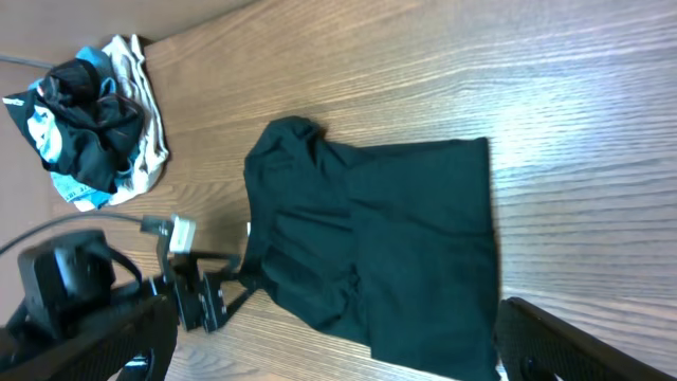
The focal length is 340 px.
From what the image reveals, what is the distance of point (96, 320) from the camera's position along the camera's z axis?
34.6 cm

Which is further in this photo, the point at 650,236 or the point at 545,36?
the point at 545,36

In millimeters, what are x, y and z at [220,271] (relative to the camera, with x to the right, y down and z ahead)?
(-131, 94, 390)

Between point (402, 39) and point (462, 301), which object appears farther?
point (402, 39)

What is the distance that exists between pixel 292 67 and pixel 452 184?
0.262m

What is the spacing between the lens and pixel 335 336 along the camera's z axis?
1.417 ft

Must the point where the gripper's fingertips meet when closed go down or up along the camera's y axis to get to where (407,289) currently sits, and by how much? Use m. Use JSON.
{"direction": "down", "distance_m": 0.075}

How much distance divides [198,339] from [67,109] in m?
0.416

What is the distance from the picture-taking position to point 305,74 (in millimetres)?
451

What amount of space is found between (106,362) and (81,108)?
0.584m

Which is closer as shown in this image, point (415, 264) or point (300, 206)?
point (415, 264)

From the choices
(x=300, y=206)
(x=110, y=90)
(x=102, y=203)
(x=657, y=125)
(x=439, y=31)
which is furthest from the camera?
(x=102, y=203)

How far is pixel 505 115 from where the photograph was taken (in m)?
0.336

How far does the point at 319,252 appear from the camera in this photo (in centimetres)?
42.9

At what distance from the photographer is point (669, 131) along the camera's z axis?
27.7 centimetres

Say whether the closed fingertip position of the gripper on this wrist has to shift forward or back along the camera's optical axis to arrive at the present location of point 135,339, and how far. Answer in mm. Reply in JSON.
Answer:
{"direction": "back", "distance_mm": 18}

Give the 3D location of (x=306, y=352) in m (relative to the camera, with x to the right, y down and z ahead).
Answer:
(-0.040, 0.225, 0.470)

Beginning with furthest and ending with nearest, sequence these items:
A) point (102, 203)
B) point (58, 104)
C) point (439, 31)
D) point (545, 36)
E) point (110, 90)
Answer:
1. point (102, 203)
2. point (110, 90)
3. point (58, 104)
4. point (439, 31)
5. point (545, 36)

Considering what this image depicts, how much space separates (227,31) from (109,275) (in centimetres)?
37.5

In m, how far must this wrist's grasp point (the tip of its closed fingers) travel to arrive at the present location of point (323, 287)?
0.346

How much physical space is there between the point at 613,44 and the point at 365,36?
24.0 cm

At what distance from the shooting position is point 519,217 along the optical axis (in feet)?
1.094

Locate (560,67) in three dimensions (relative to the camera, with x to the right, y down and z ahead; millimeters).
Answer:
(206, -112, 312)

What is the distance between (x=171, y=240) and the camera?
39.1 centimetres

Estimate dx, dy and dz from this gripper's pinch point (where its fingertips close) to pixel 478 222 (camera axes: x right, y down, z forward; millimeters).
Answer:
(144, -1, 250)

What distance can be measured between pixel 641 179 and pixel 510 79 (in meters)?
0.139

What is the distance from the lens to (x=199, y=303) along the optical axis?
1.280 feet
